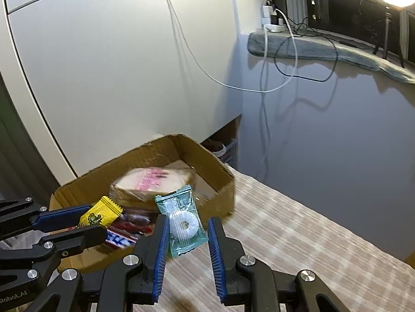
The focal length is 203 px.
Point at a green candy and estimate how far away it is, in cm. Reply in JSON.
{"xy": [183, 224], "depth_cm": 12.2}
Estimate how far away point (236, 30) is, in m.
0.544
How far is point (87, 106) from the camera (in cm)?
35.3
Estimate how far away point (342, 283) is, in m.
0.168
